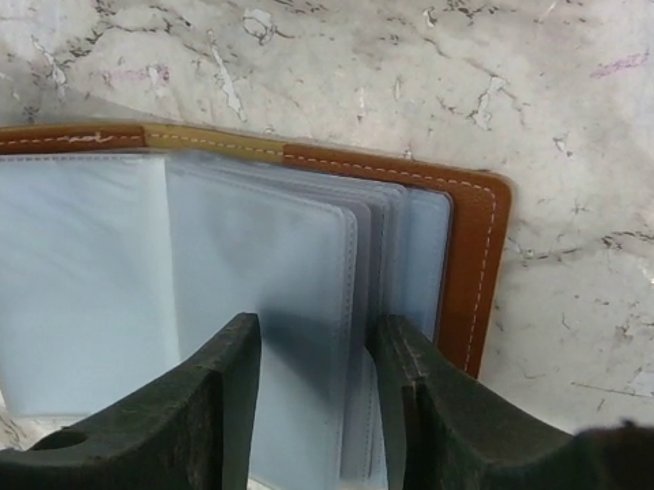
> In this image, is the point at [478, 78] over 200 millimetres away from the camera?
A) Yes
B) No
B) No
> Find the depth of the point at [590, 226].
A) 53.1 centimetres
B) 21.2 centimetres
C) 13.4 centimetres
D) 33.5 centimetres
C) 13.4 centimetres
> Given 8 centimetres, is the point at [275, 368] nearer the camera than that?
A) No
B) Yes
A) No
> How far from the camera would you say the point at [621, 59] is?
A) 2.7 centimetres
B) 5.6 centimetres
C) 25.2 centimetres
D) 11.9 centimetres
D) 11.9 centimetres
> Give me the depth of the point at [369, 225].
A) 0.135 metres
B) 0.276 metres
A) 0.135 metres
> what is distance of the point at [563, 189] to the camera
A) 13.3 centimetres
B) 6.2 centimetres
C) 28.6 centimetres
A) 13.3 centimetres
